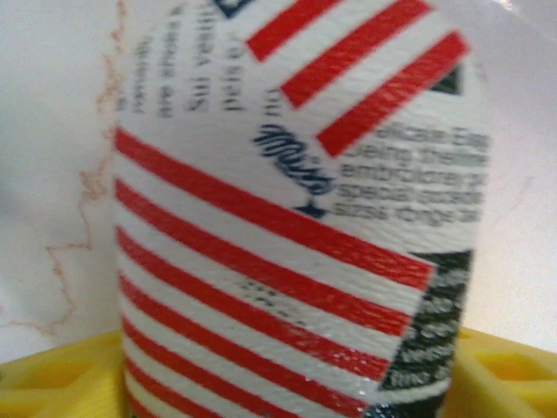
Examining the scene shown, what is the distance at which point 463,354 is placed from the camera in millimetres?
69

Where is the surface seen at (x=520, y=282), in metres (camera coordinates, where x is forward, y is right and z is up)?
(0.092, 0.066, -0.020)

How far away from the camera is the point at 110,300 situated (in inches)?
3.53

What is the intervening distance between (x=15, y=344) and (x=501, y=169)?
13.5 cm

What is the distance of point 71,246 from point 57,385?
0.03 m

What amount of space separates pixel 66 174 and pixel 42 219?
0.01 m

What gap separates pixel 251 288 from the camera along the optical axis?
0.05m

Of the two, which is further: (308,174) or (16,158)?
(16,158)

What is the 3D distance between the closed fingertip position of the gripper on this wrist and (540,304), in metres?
0.07

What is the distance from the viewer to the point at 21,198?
0.08 meters

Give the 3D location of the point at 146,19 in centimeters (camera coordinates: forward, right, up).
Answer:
(7.0, -2.7, 3.9)

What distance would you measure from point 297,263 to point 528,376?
5.4 cm

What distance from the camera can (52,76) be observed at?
7.2 cm

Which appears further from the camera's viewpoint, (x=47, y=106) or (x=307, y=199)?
(x=47, y=106)

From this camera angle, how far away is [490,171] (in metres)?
0.08

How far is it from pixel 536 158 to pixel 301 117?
66mm

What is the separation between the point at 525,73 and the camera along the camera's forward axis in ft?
0.25

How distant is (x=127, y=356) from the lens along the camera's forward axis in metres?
0.06

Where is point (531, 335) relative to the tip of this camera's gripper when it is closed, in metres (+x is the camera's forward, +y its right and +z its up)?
(0.004, 0.071, -0.002)

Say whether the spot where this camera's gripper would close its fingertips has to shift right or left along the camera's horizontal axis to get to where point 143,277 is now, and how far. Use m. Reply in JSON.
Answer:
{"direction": "left", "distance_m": 0.025}

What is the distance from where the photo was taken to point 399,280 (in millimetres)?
53

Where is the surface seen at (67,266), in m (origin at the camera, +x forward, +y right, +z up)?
(0.086, -0.054, -0.015)

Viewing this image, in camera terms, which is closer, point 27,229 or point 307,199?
point 307,199

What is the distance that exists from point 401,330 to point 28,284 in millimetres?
91
